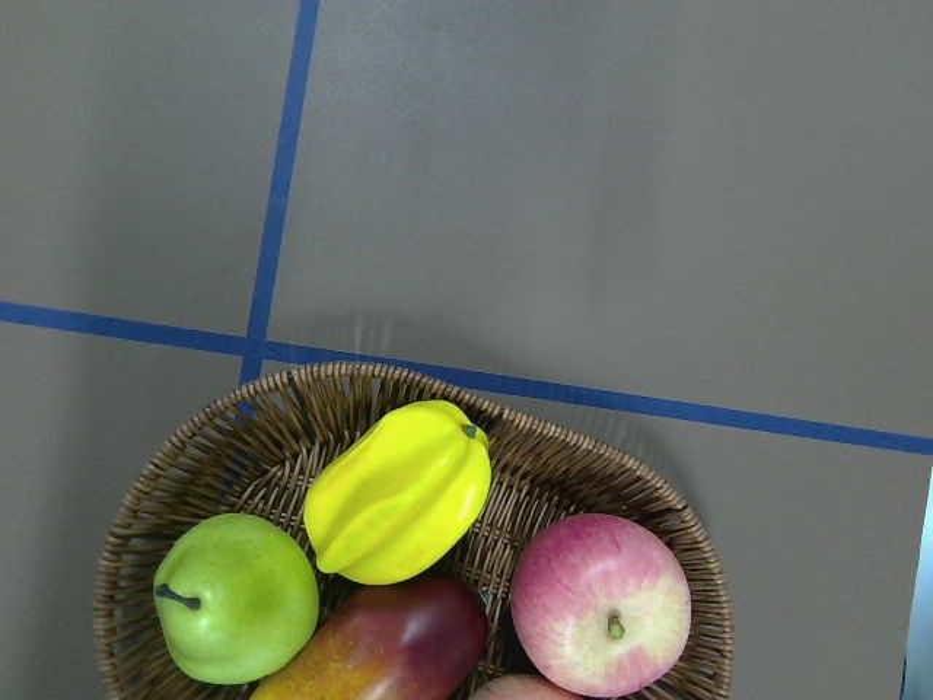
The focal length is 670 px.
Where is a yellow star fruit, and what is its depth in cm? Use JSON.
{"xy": [397, 489], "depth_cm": 28.9}
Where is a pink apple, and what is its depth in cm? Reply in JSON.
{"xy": [601, 601], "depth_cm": 29.1}
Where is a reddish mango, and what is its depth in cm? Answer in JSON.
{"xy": [395, 642], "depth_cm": 30.3}
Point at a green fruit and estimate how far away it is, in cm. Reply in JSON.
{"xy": [236, 595], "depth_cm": 28.7}
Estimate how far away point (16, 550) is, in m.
0.343
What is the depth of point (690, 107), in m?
0.384
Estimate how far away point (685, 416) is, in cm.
38.4
